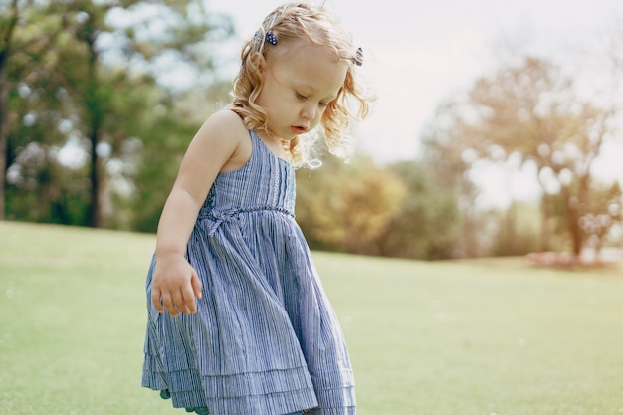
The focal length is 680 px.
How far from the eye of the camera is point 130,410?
3020 mm

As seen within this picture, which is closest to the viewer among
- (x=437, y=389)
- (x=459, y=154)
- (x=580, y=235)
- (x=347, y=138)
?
(x=347, y=138)

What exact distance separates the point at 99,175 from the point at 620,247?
73.5 feet

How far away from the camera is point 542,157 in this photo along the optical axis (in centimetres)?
2255

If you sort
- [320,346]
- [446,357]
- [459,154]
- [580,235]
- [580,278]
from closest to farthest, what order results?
[320,346], [446,357], [580,278], [580,235], [459,154]

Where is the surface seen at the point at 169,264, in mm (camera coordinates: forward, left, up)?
(1785, 373, -149)

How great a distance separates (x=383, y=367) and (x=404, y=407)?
0.98 metres

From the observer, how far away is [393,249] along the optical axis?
3341cm

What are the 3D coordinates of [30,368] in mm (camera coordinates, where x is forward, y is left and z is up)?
(3676, 1523, -873)

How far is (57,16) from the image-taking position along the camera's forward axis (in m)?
21.9

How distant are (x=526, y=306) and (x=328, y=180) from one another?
23.1 m

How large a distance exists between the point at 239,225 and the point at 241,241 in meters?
0.05

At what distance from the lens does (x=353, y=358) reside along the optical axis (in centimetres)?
444

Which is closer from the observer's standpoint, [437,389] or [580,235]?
[437,389]

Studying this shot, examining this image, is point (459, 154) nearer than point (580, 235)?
No

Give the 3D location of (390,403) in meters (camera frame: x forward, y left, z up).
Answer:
(3.23, -0.38, -0.93)

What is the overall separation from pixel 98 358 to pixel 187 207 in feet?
8.63

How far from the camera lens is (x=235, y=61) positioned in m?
28.4

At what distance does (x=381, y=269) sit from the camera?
12922 mm

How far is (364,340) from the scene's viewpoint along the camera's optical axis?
17.0ft

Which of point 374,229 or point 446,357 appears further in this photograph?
point 374,229

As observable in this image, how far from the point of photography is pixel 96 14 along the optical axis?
2289cm

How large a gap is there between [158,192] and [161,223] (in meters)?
26.0
